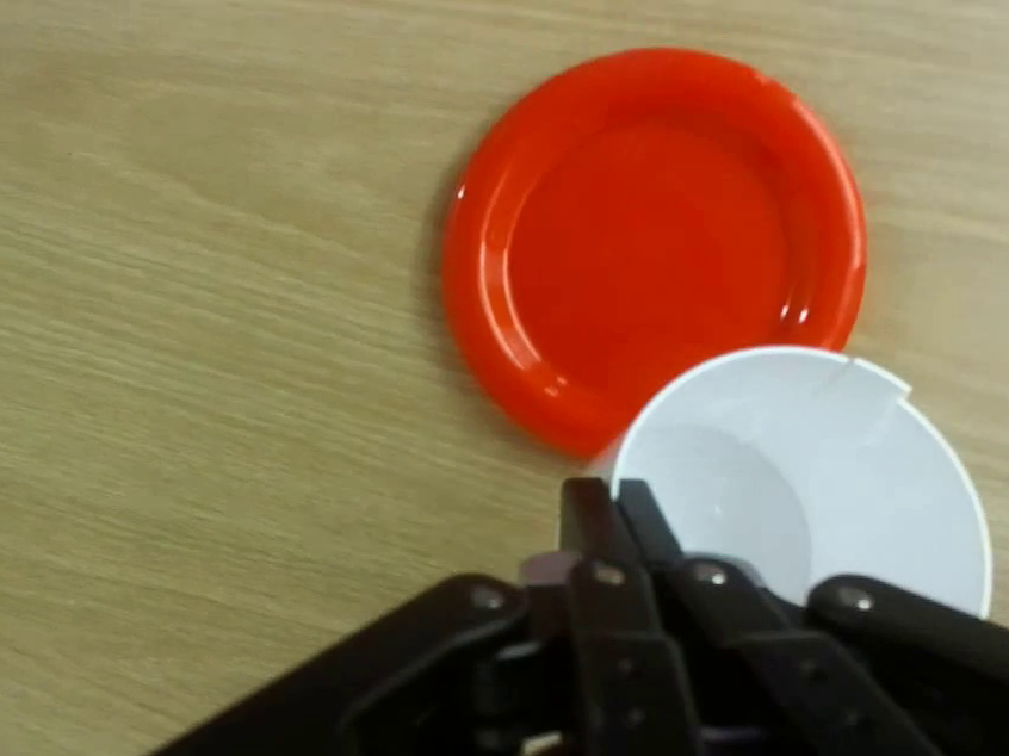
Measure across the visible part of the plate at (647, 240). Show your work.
Real size: about 13.7 cm
Edges: (446, 322), (839, 150)
Size in the image = sqrt((839 - 446)^2 + (322 - 150)^2) = 429 px
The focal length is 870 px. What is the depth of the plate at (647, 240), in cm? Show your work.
Depth = focal length * real size / size in the image = 870 * 13.7 / 429 = 27.8 cm
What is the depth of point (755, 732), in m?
0.10
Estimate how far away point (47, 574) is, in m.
0.35
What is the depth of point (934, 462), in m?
0.18
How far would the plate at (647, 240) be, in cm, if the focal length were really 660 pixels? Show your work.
Depth = focal length * real size / size in the image = 660 * 13.7 / 429 = 21.1 cm
